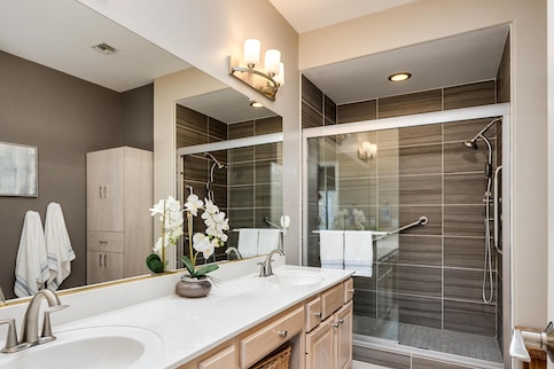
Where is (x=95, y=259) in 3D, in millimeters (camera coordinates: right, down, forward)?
(-703, 291, 1257)

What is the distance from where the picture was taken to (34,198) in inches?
42.4

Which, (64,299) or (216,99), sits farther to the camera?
(216,99)

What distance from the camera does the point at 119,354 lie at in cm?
101

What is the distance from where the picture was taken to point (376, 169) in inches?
130

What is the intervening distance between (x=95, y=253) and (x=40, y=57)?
2.37 feet

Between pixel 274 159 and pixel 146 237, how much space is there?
131 cm

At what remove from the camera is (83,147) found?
4.06 feet

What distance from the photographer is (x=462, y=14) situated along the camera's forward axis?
2542mm

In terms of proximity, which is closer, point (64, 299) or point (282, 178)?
point (64, 299)

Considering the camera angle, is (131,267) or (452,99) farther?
(452,99)

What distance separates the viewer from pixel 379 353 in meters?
2.70

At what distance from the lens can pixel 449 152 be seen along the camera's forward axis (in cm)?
327

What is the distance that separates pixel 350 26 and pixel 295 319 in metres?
2.34

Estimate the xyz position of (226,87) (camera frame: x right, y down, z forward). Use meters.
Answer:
(-0.31, -0.58, 2.08)

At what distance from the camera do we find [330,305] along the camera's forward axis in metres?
2.02

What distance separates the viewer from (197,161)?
187 centimetres

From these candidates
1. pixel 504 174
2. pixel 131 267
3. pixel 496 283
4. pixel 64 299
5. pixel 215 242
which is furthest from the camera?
pixel 496 283

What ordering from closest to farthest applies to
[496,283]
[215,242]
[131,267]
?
[131,267] → [215,242] → [496,283]

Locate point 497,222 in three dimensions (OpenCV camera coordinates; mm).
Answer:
(1632, 294, 2709)

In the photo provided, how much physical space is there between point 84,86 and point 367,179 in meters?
2.61

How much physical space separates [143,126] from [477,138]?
8.89 feet

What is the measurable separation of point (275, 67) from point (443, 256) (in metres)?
2.32
